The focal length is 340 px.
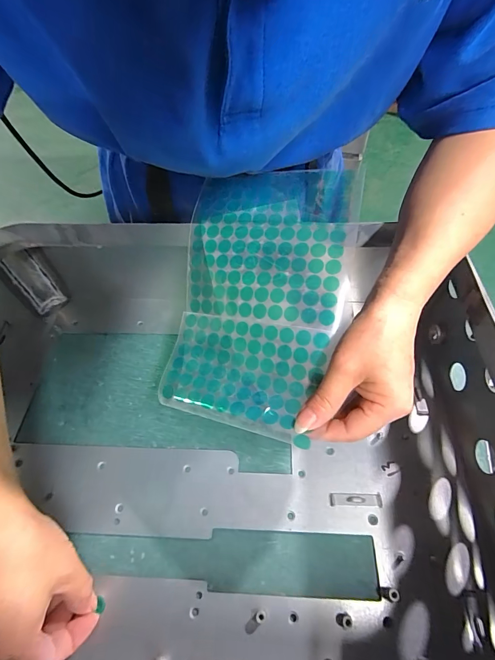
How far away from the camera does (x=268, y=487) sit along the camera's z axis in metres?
0.302

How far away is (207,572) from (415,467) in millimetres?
198

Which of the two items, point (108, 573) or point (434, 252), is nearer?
point (434, 252)

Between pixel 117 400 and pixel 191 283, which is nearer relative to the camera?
pixel 191 283

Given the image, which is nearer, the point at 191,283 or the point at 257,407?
the point at 257,407

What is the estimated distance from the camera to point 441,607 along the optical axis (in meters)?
0.250

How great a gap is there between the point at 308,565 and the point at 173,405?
0.545ft

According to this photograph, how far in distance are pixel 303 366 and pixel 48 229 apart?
25.9 centimetres

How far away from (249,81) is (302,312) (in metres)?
0.151

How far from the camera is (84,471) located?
31.1 cm

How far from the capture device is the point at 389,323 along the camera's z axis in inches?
8.58

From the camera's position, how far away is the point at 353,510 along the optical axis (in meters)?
0.287

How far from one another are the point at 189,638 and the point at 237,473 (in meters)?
0.116

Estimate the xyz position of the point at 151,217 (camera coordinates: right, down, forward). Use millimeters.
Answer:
(-114, -133, 400)

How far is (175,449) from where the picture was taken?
322 millimetres

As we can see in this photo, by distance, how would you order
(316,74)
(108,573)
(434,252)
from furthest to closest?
1. (108,573)
2. (434,252)
3. (316,74)

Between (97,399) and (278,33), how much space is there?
0.340m

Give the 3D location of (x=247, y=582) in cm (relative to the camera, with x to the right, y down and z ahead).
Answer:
(0.0, 19.5, 26.3)

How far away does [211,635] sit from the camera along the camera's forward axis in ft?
0.799

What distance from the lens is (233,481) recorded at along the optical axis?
0.303m

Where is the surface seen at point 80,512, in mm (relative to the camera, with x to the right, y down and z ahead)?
(-144, 157, 292)

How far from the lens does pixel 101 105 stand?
0.219 meters

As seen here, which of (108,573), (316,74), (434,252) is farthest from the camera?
(108,573)
